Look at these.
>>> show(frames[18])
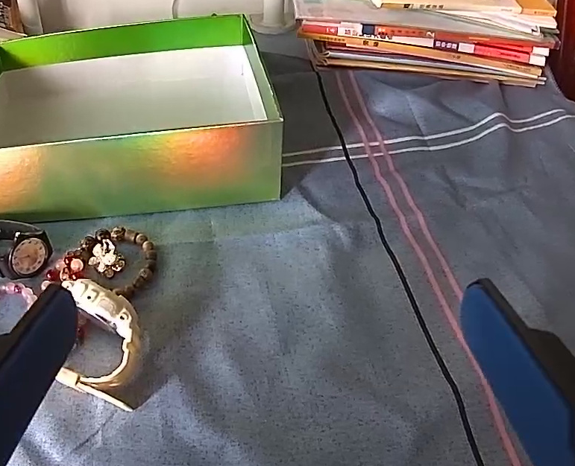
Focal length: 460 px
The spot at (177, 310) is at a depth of 10.8 inches.
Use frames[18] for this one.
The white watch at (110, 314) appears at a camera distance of 9.1 inches.
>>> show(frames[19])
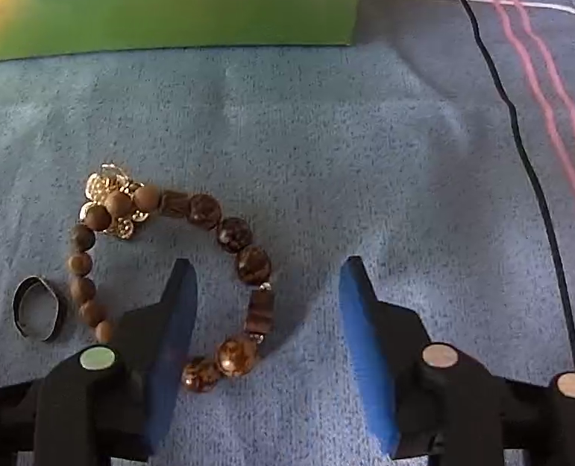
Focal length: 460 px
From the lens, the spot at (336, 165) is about 6.2 inches away.
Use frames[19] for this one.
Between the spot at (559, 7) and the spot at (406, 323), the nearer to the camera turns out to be the spot at (406, 323).
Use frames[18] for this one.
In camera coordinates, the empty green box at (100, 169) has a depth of 11.4 inches.
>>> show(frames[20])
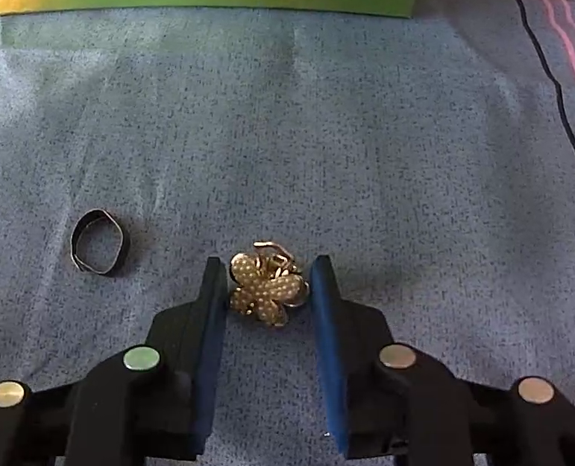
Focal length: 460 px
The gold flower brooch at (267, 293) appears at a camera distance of 4.8 inches.
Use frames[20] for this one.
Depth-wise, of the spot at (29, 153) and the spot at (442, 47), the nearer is the spot at (29, 153).
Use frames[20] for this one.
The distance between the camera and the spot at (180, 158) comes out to 6.0 inches.
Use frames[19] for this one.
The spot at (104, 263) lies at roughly 5.5 inches from the camera.
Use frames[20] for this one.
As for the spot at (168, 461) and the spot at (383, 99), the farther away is the spot at (383, 99).
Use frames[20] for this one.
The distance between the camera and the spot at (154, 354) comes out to 3.1 inches.
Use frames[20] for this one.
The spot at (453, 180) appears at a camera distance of 6.0 inches.
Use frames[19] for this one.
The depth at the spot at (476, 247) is 5.8 inches.
